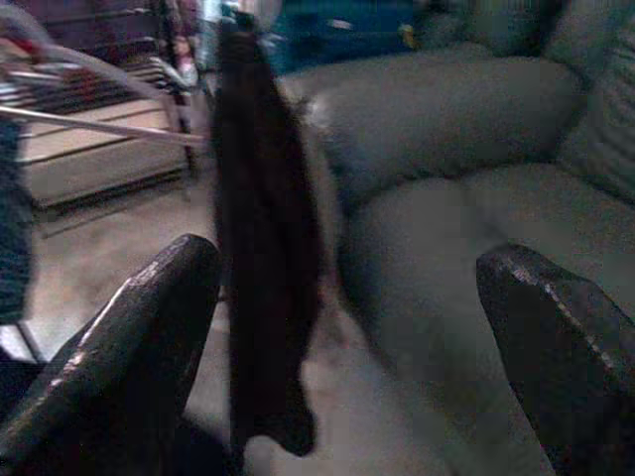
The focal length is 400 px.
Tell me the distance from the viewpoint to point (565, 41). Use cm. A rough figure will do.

79 centimeters

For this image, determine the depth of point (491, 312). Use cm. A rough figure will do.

10 centimeters

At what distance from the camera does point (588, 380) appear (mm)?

63 millimeters

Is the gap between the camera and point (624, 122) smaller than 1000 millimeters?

yes

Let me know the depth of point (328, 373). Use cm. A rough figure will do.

81 centimeters

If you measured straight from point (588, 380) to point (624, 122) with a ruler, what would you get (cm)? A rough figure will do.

73 centimeters

